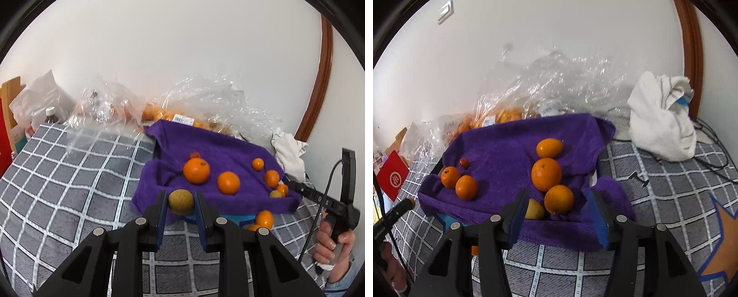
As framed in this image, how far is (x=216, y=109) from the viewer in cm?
42.9

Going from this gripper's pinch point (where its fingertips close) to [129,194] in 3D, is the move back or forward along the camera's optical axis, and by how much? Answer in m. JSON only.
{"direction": "forward", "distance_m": 0.044}

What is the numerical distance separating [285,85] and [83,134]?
729mm

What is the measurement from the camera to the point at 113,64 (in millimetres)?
343

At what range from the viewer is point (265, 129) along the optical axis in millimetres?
450

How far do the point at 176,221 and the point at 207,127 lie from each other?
1.007 feet

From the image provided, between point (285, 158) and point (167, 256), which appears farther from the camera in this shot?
point (285, 158)

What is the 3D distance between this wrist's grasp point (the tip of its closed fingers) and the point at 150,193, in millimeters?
42

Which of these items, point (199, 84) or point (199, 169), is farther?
point (199, 84)

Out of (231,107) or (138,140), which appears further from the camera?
(231,107)

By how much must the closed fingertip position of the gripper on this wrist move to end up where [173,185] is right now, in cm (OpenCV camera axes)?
(-1.0, 0.5, 7.7)

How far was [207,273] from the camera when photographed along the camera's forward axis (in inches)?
4.46

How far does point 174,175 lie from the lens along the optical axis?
219mm

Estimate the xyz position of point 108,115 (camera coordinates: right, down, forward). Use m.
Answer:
(-0.156, -0.093, 0.263)

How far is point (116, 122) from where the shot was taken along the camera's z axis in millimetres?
269

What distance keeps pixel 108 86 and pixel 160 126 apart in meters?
0.180

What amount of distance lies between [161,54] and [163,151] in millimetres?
335

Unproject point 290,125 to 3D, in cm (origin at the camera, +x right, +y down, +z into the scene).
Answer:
(55.5, -16.8, 53.3)

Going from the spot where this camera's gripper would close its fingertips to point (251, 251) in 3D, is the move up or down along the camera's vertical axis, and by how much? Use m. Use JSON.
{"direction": "down", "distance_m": 0.019}

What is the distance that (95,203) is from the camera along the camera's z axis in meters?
0.144

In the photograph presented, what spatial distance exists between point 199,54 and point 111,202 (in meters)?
0.463

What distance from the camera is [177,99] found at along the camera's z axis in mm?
391

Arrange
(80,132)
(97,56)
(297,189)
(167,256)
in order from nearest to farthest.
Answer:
1. (167,256)
2. (297,189)
3. (80,132)
4. (97,56)

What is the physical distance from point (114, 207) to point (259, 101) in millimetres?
585

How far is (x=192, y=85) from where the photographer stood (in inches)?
15.26

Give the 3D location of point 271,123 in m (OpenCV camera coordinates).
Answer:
(0.324, -0.126, 0.414)

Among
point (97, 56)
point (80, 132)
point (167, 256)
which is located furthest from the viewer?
point (97, 56)
